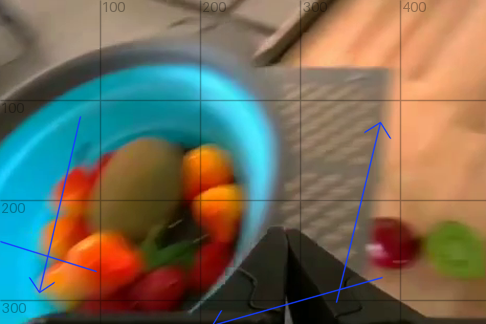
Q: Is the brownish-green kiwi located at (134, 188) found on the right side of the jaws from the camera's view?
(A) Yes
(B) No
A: B
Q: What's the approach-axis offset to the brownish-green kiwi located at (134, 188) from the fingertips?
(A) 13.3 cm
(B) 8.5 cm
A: B
